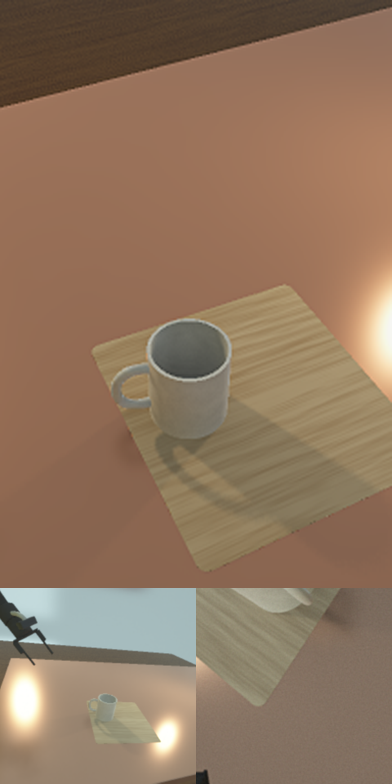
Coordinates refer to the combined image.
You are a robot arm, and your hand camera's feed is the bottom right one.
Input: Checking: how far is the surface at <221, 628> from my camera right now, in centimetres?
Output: Roughly 45.6 centimetres.
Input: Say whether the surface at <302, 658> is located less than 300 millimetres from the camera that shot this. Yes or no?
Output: no
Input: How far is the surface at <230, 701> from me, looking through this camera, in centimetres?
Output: Roughly 42.7 centimetres from the viewpoint.
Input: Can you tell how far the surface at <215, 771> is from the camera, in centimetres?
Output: 41.6 centimetres from the camera.
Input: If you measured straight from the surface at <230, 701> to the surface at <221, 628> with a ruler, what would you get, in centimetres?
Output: Approximately 7.9 centimetres.
